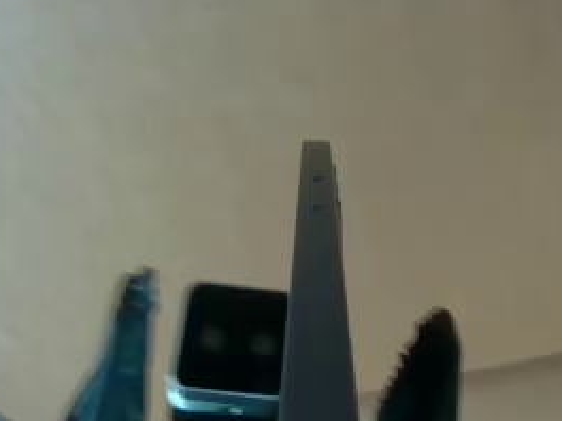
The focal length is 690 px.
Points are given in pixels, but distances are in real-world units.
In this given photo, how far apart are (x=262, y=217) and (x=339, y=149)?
0.326ft

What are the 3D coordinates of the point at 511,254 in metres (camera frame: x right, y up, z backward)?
(0.240, -0.045, -0.698)

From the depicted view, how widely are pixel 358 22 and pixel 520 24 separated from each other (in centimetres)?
11.8

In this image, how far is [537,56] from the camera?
51.1 cm

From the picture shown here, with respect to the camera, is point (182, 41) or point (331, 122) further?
point (331, 122)

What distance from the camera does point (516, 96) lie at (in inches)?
21.17

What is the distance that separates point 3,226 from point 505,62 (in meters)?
0.426

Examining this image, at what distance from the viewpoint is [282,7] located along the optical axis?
0.466 m

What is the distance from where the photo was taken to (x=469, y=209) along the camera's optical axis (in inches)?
25.11

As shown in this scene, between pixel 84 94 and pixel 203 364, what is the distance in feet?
1.053

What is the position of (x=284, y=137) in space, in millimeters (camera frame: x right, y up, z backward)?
(4, 57, -552)

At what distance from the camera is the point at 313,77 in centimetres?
51.0

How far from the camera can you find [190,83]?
1.660ft

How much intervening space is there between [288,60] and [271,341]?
0.977 feet

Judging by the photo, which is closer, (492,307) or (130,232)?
(130,232)

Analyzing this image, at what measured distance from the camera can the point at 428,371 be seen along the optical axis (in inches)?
6.03

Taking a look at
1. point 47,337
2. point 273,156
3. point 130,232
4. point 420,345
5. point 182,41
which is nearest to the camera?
point 420,345

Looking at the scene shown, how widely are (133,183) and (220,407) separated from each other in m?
0.370

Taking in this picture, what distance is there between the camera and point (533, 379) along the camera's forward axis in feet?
3.111

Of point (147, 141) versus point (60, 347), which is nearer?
point (147, 141)

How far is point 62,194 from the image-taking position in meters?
0.576

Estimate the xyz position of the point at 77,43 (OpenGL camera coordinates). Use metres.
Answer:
(-0.132, 0.109, -0.473)

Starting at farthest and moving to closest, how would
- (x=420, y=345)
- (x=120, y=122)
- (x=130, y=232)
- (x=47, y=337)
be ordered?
1. (x=47, y=337)
2. (x=130, y=232)
3. (x=120, y=122)
4. (x=420, y=345)
